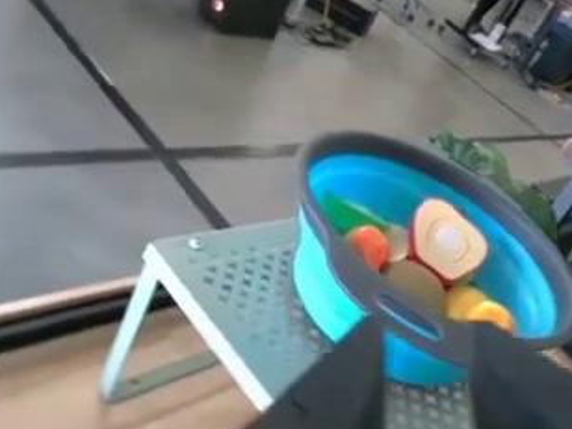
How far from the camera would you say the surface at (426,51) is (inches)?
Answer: roughly 203.7in
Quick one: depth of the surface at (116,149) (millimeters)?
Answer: roughly 2291mm
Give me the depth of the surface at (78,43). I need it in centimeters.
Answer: roughly 282.6cm
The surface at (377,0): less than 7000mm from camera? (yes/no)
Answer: yes
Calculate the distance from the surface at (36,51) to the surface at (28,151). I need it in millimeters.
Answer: roughly 738mm
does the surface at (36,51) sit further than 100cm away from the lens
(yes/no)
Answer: yes
